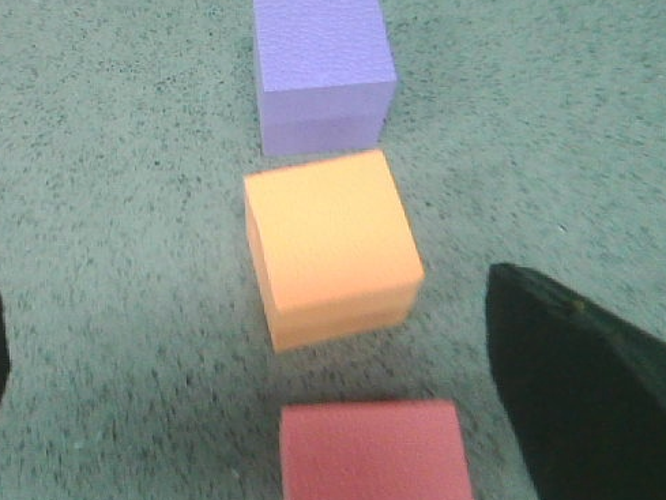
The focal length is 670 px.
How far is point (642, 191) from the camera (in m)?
0.334
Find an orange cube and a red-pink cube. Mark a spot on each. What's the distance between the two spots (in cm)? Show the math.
Orange cube: at (334, 254), depth ≈ 25.7 cm
Red-pink cube: at (358, 461), depth ≈ 22.0 cm
Gap across the image ≈ 6.3 cm
Depth gap = 25.7 − 22.0 = 3.7 cm
Total distance = √(gap across the image² + depth gap²) = √(6.3² + 3.7²) = 7.3 cm
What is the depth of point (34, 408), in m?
0.290
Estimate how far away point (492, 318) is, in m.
0.098
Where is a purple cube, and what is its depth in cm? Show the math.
Position in the image: (326, 75)
Opposite edges: (257, 74), (392, 63)
Span in the image = √((392 − 257)² + (74 − 63)²) = 135 px
Physical span ≈ 6.2 cm
Distance = focal length × physical span ÷ span in the image = 670 × 6.2 ÷ 135 = 30.8 cm
